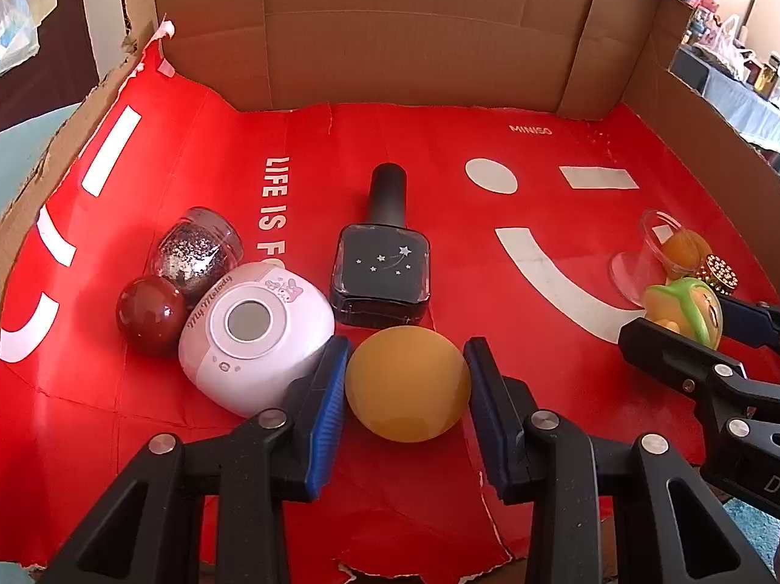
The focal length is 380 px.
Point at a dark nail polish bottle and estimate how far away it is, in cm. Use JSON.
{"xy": [382, 267], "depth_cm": 12.9}
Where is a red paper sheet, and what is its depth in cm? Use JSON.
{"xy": [530, 364], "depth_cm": 13.4}
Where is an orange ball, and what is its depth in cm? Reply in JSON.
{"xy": [407, 383], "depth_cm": 10.3}
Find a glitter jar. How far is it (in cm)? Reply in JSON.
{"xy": [196, 251], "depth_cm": 11.7}
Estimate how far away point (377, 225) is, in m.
0.141
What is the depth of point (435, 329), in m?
0.138
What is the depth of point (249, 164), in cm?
19.0
